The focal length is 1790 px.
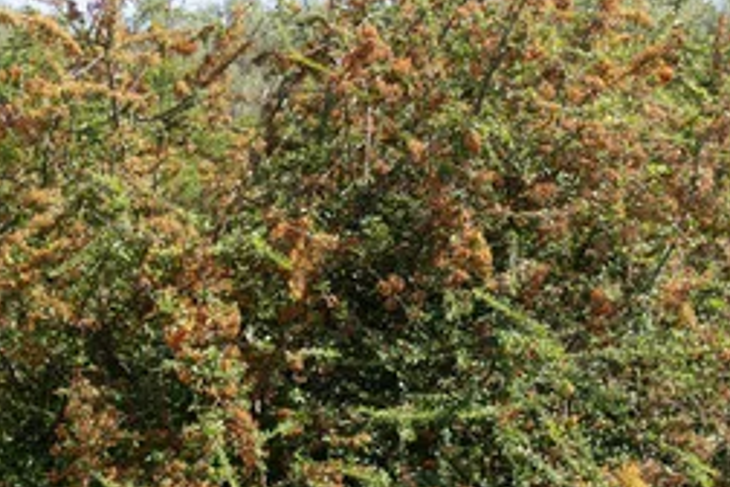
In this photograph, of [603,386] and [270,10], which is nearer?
[603,386]

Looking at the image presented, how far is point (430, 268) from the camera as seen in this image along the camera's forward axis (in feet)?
32.1

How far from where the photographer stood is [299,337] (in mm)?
9751

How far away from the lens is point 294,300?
31.3 feet

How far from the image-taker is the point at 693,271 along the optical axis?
32.6ft

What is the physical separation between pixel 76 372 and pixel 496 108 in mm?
2732

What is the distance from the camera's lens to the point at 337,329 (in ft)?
32.2

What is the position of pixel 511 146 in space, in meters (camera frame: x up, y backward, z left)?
(0.53, -9.94, -0.80)

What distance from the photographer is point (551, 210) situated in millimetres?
9682

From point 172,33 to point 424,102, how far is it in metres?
1.56

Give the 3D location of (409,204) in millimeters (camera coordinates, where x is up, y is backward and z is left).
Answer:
(211, -9829, -242)

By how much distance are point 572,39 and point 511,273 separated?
72.4 inches

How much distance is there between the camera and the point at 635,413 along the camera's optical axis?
9.56 metres

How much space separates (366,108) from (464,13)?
81 cm

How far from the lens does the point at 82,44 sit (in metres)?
10.2

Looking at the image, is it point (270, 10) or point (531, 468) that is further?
point (270, 10)

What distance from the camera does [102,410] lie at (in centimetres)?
931

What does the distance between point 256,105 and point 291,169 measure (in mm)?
1262

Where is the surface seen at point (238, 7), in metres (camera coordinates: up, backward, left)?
(1.43, -10.97, 0.77)

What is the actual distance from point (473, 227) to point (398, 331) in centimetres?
72
